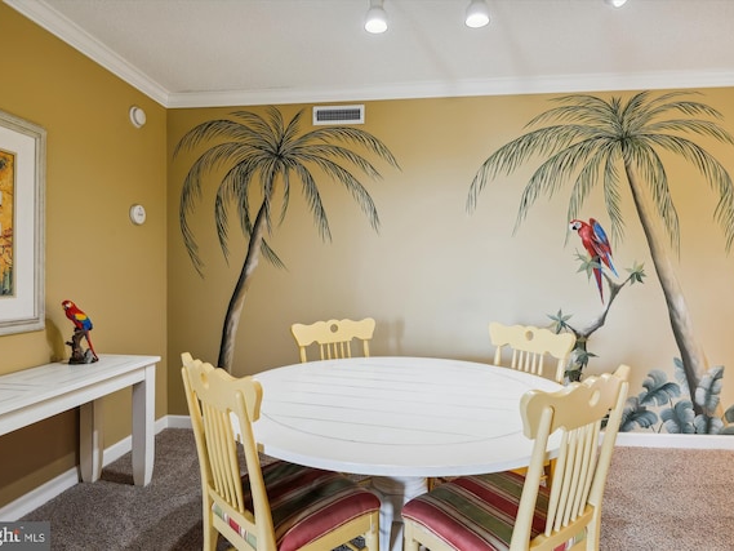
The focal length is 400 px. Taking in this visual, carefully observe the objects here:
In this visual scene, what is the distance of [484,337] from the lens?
9.61ft

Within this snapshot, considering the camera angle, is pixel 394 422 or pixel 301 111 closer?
pixel 394 422

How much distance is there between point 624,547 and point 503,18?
2631 millimetres

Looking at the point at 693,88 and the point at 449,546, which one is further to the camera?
the point at 693,88

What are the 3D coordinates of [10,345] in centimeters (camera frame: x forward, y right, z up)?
(196, -171, -33)

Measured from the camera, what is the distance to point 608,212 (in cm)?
283

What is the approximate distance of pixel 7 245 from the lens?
1.94 m

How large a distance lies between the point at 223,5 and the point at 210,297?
1.94m

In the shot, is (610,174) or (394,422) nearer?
(394,422)

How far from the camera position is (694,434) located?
2.75 meters

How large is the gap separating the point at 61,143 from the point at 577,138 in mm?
3245

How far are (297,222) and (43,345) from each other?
1.68 m

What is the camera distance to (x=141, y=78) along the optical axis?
2823 mm

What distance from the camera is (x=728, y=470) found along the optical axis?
2.44 m

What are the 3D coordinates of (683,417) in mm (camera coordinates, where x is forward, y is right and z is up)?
(2755, 2194, -985)

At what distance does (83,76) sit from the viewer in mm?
2393

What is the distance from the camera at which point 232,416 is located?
1288mm

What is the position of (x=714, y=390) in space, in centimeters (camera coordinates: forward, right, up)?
(273, 239, -79)

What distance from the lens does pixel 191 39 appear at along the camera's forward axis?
2377mm

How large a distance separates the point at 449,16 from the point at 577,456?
6.98 ft

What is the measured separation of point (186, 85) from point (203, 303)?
5.32 feet
